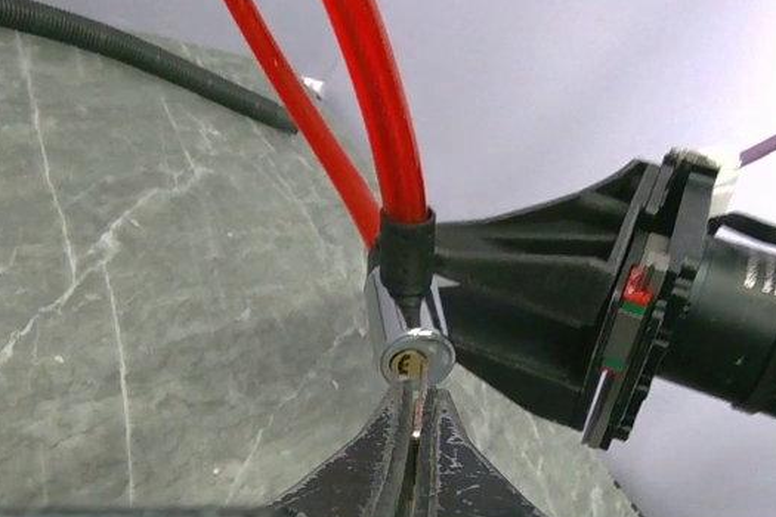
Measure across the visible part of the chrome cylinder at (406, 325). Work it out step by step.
True size ≈ 2.2 cm
Edges: (370, 337), (440, 315)
Size in the image = √((440 − 370)² + (337 − 315)²) = 73 px
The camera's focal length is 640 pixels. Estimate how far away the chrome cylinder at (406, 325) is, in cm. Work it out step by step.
Depth = focal length × true size ÷ size in the image = 640 × 2.2 ÷ 73 = 19.3 cm
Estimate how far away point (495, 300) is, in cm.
22.6
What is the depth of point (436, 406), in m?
0.125
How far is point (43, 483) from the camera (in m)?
0.311
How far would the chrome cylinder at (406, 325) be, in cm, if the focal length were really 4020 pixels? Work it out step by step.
Depth = focal length × true size ÷ size in the image = 4020 × 2.2 ÷ 73 = 121.2 cm
